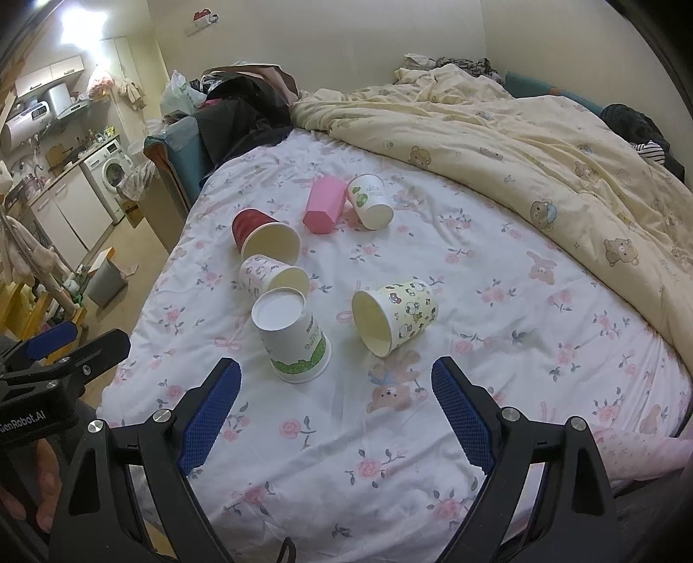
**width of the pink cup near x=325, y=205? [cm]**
5.9 cm

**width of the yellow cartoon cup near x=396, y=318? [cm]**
5.9 cm

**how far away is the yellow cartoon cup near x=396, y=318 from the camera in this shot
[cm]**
23.6 cm

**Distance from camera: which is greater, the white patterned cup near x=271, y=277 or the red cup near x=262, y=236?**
the red cup

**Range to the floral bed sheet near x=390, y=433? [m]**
0.210 m

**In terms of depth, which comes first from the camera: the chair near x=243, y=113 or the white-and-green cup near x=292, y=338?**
the white-and-green cup

